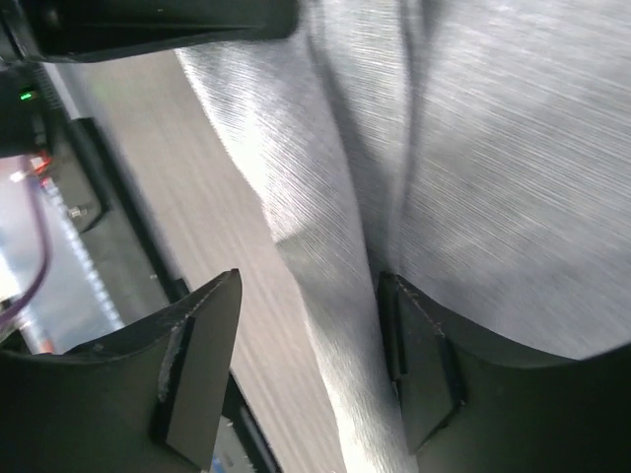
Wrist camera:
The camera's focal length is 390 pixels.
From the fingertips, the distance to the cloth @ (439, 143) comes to 3 inches.
